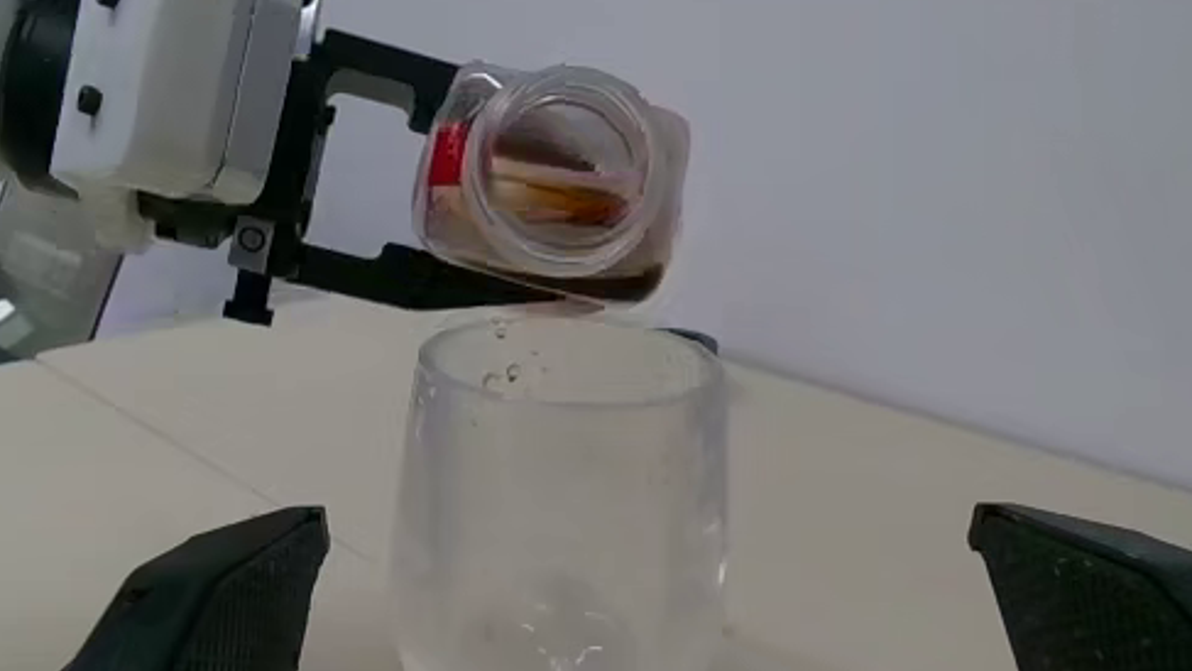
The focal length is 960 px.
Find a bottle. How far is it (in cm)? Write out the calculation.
Pixel: (551, 170)
Edge pixels: (426, 144), (680, 207)
Size in the image = √((680 - 426)² + (207 - 144)²) = 262 px
Physical size ≈ 5.4 cm
Depth = focal length · physical size / size in the image = 960 · 5.4 / 262 = 19.8 cm
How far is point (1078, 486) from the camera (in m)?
0.572
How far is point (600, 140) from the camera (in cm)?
18.6
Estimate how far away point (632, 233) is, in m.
0.191
